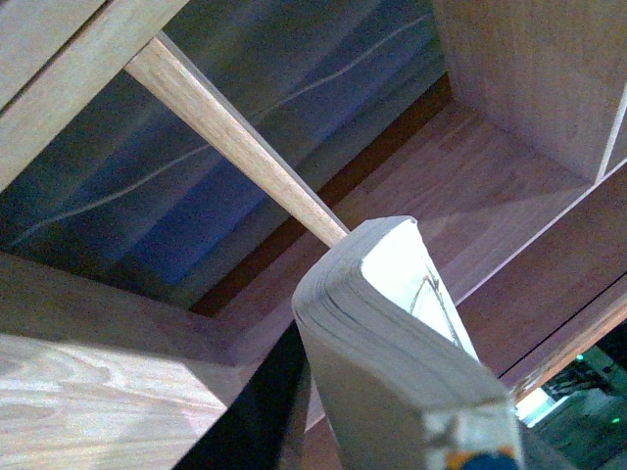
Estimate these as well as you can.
Q1. How far is pixel 605,232 from where the picture was taken, in meters?
A1. Around 0.610 m

Q2. Quick one: depth of pixel 23,58, in meters?
A2. Around 0.131 m

Q3. Would pixel 185,410 be more than 0.3 m from the camera in this shot?
A3. Yes

Q4. How far away does pixel 268,258 sit from the point where this was shot, in meters?
A4. Around 0.820 m

Q5. Any idea how far pixel 575,86 is from pixel 33,127, in meters?
A5. Around 0.522 m

Q6. Compared with pixel 166,408, is pixel 33,127 closer to the camera?
A6. Yes

